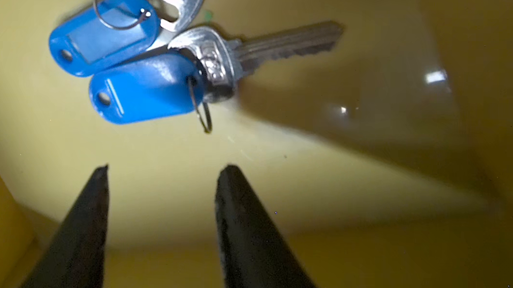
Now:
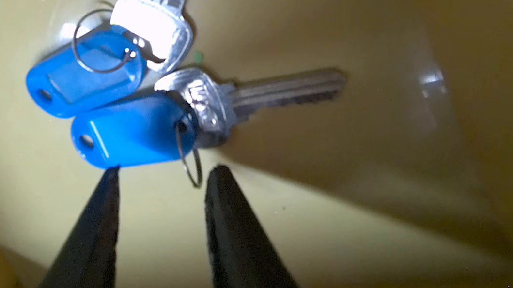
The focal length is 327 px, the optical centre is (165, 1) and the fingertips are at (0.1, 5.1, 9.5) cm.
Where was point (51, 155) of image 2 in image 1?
[69, 113]
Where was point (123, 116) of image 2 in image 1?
[138, 74]
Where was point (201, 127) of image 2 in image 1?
[211, 81]
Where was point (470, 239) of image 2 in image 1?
[453, 179]
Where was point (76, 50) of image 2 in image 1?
[97, 8]
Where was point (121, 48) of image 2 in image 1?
[138, 8]
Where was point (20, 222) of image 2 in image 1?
[37, 179]
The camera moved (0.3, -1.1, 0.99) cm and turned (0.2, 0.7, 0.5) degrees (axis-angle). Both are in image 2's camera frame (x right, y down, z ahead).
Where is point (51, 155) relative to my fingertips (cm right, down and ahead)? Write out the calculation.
Match in image 1: (69, 113)
Lens distortion: small
Without the rotation = (69, 113) rotated by (-0.2, -0.7, -0.5) degrees = (66, 116)
Disparity in y = 116 - 155 = -39 px
Pixels from centre = 116 - 1 = 115 px
Depth = (focal length · move down - pixels from centre · move ahead) / disparity = (327 · (-1.1) - 115 · 0.99) / (-39) = (-359.7 - 113.85) / (-39) = -473.55 / (-39) = 12.1 cm
Right of the camera ≈ -4.3 cm
Down from the camera ≈ 5.3 cm
Offset = (right, down, depth) - fingertips = (-4.3, 5.3, 12.1) - (0.1, 5.1, 9.5) = (-4.4, 0.2, 2.6) cm
Between the fingers? no
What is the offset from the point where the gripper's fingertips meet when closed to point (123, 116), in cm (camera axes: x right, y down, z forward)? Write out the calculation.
Match in image 1: (138, 74)
Lens distortion: small
Without the rotation = (138, 74) rotated by (-0.2, -0.7, -0.5) degrees = (135, 76)
Disparity in y = 76 - 116 = -40 px
Pixels from centre = 76 - 1 = 75 px
Depth = (focal length · move down - pixels from centre · move ahead) / disparity = (327 · (-1.1) - 75 · 0.99) / (-40) = (-359.7 - 74.25) / (-40) = -433.95 / (-40) = 10.8 cm
Right of the camera ≈ -1.4 cm
Down from the camera ≈ 3.6 cm
Offset = (right, down, depth) - fingertips = (-1.4, 3.6, 10.8) - (0.1, 5.1, 9.5) = (-1.5, -1.5, 1.3) cm
Between the fingers? no
